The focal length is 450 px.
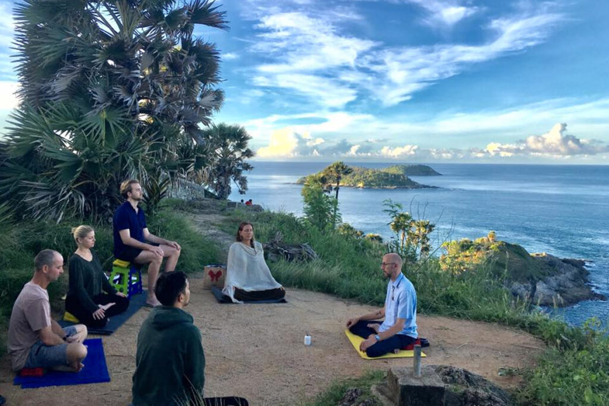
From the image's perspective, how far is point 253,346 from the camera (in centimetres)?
552

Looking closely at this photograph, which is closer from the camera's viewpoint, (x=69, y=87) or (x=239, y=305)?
(x=239, y=305)

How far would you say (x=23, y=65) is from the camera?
1059 centimetres

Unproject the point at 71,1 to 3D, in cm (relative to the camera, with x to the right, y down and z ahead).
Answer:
(-524, -453, 1013)

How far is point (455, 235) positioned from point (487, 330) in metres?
43.7

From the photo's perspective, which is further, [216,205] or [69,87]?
[216,205]

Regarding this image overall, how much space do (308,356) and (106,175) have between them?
19.7 ft

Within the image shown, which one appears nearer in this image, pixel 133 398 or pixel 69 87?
pixel 133 398

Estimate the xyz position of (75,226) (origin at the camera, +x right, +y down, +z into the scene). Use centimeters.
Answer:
(-432, 44, 851)

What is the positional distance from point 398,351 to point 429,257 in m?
4.09

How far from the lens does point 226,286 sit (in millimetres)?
7316

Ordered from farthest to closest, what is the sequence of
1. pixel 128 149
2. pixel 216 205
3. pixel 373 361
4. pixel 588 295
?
pixel 588 295 > pixel 216 205 > pixel 128 149 > pixel 373 361

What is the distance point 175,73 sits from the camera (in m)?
11.5

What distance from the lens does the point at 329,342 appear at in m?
5.77

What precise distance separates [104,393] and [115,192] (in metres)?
6.11

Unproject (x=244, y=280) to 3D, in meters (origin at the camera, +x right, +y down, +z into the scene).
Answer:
(-0.98, 1.27, 7.39)

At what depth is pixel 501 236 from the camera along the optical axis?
174 feet

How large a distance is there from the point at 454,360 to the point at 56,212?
7.40 m

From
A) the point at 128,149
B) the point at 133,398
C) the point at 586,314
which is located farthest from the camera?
the point at 586,314

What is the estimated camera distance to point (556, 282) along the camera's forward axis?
29125 mm

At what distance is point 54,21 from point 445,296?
404 inches

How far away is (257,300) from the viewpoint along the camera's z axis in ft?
24.0

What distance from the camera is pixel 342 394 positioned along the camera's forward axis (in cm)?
407
